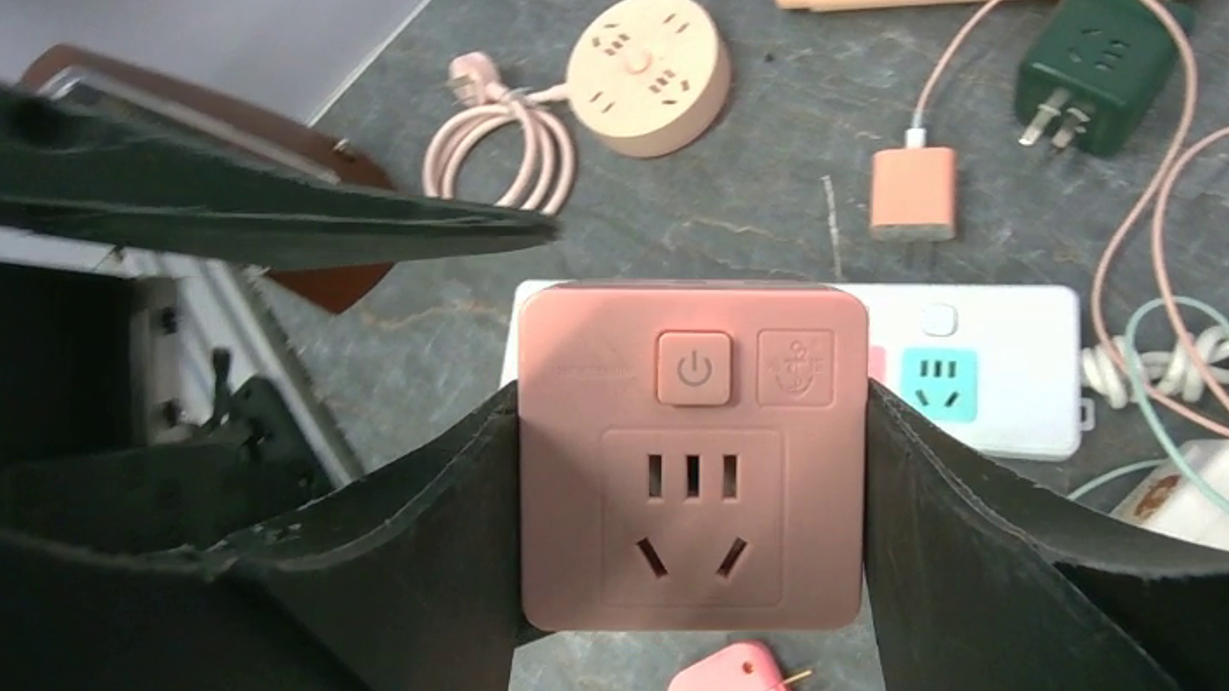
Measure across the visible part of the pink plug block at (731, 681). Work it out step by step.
Actual span ≈ 5.5 cm
Edges: (672, 681), (783, 681)
Span in the image = 783 − 672 = 111 px
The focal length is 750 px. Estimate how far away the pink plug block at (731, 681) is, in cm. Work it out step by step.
Distance = focal length × actual span ÷ span in the image = 750 × 5.5 ÷ 111 = 37.2 cm
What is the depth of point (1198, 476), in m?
0.283
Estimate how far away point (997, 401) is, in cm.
34.1
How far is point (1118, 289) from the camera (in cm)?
36.4
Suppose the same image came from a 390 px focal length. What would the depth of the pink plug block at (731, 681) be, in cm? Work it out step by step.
Distance = focal length × actual span ÷ span in the image = 390 × 5.5 ÷ 111 = 19.3 cm
